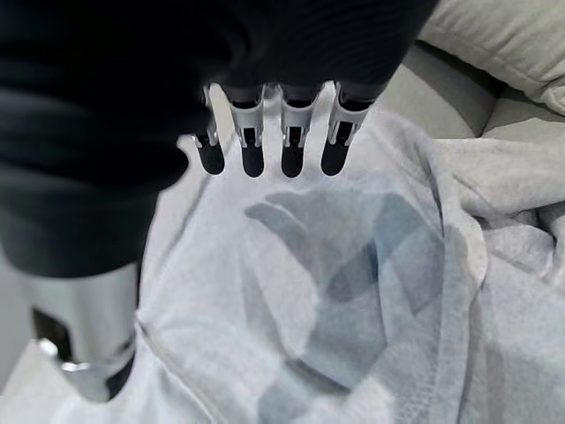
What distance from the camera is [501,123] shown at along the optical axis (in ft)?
1.32

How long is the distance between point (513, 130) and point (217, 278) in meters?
0.44

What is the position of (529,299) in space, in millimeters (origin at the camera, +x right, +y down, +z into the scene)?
(140, 40, 150)

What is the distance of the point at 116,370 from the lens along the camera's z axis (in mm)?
70

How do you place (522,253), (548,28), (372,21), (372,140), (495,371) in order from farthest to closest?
(548,28) → (372,140) → (522,253) → (495,371) → (372,21)

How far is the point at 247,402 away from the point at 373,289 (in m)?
0.10

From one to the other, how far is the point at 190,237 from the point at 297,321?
104 mm

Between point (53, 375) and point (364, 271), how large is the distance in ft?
0.81

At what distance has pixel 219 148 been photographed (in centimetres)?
16.0

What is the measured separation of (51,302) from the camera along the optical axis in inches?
2.15

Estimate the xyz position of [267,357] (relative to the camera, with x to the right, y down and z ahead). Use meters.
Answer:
(-0.001, 0.082, 0.173)

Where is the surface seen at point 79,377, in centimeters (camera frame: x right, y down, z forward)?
(-4.5, 3.6, 6.5)

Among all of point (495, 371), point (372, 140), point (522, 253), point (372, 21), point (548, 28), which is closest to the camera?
point (372, 21)

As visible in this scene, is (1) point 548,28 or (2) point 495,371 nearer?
(2) point 495,371

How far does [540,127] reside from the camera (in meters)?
0.34

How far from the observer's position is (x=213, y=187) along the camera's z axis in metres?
0.24

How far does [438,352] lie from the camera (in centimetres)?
13.9

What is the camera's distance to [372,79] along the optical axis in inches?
3.27

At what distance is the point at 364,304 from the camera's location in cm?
17.4

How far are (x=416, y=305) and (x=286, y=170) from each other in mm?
109

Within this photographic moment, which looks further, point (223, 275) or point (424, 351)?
point (223, 275)

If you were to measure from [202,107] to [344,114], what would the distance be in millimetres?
83

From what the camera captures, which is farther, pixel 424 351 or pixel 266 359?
pixel 266 359
